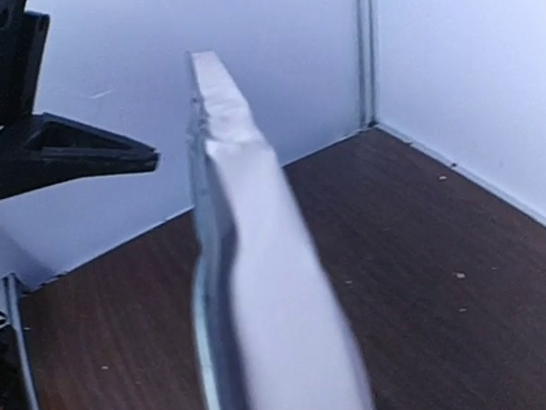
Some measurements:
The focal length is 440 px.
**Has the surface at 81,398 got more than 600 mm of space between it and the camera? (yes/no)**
no

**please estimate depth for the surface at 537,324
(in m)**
Roughly 0.431 m.

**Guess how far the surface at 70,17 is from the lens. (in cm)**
Its depth is about 51.7 cm.

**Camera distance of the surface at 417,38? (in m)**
I'd say 0.676 m.

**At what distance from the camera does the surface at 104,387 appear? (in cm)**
45.7 cm from the camera.

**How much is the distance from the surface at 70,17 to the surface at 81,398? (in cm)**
They're about 47.6 cm apart.

